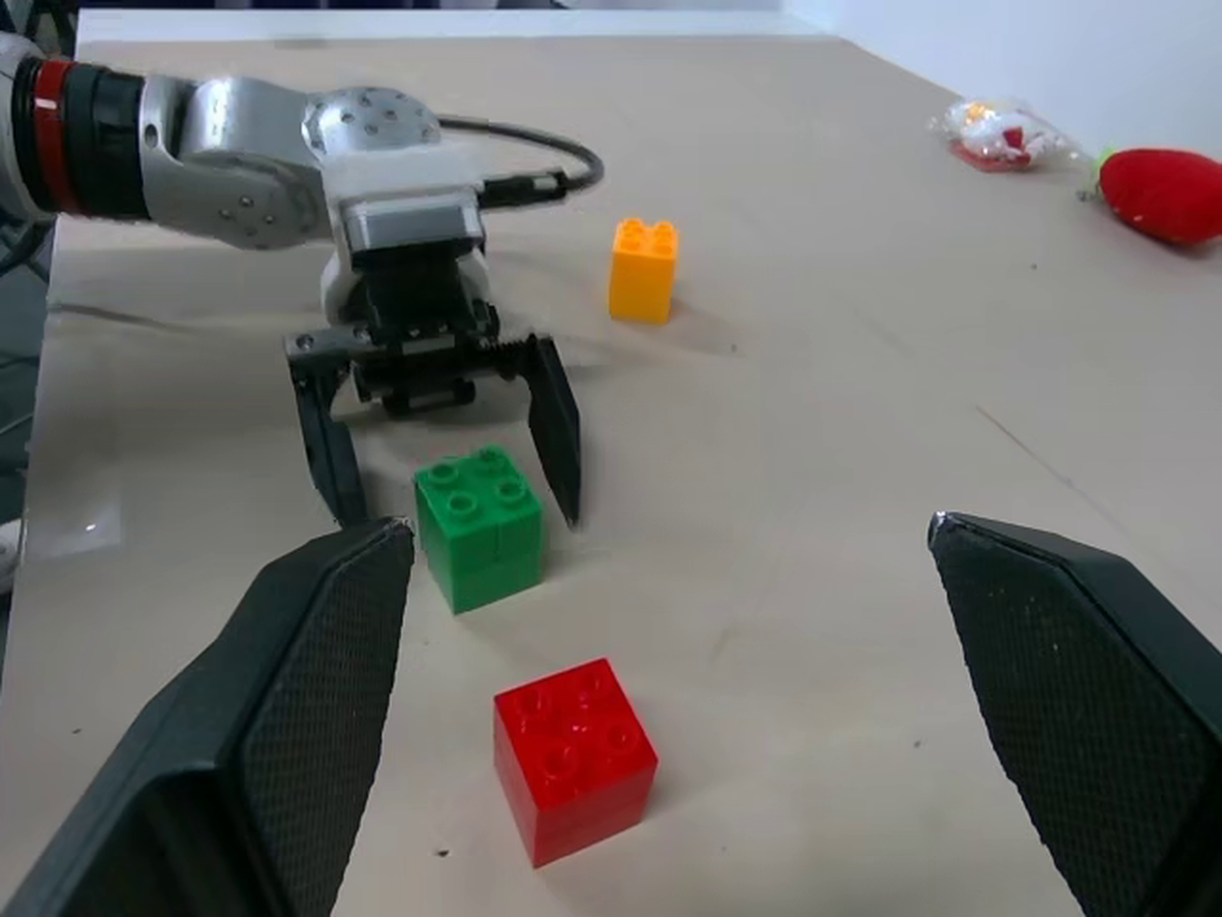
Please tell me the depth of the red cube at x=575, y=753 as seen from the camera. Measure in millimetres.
165 mm
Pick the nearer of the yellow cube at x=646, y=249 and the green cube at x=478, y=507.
the green cube
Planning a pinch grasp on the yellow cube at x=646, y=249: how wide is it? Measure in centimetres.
2.9 cm
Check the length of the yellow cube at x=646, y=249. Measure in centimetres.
4.4 cm
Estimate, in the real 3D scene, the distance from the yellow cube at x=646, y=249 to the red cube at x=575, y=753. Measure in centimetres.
24.4 cm
